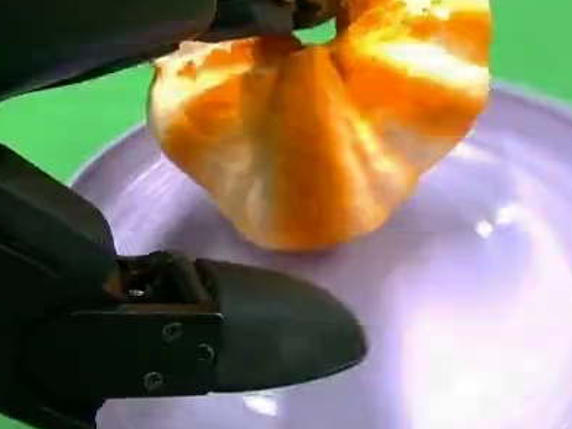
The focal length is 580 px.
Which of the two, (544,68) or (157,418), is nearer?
(157,418)

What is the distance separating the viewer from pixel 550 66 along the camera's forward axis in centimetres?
29.5

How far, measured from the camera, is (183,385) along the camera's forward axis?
95 mm

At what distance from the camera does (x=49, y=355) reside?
0.281 feet

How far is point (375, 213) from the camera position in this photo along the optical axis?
0.534ft

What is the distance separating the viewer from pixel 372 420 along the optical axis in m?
0.143

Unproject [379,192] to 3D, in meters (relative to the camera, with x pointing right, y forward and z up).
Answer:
(0.025, 0.160, 0.006)

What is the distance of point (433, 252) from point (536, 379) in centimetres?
5.1

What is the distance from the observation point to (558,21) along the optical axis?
34.1cm

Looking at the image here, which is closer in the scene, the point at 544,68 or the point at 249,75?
the point at 249,75

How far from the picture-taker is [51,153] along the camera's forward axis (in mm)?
273

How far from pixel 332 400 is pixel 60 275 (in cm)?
8.7

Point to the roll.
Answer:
(337, 126)

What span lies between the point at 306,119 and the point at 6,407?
9.4 centimetres

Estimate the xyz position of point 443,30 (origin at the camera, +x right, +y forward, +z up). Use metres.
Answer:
(0.039, 0.146, 0.046)

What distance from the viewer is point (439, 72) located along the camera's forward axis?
5.75 inches

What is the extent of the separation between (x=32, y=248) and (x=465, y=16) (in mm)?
117

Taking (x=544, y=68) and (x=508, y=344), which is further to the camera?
(x=544, y=68)
